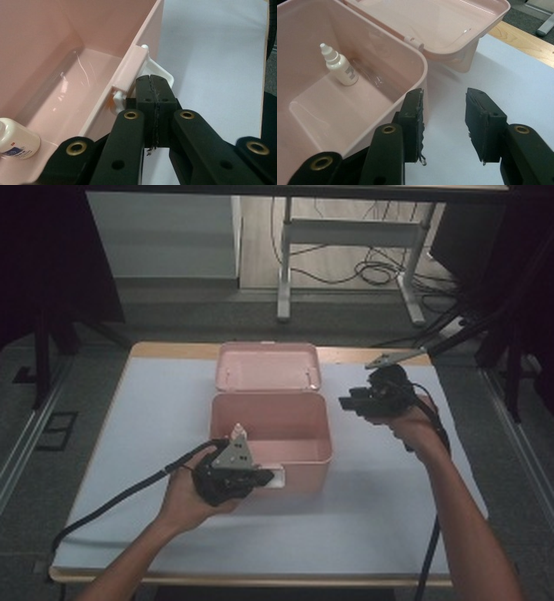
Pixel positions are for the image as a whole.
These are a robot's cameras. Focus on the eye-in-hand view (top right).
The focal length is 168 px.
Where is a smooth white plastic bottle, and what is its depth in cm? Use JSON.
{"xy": [340, 67], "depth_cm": 25.4}
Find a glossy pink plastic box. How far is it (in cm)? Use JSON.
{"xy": [356, 116], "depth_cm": 26.3}
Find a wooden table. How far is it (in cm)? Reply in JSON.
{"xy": [545, 49], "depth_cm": 34.3}
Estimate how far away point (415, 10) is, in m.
0.246
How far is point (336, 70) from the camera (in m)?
0.254
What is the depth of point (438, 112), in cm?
26.0
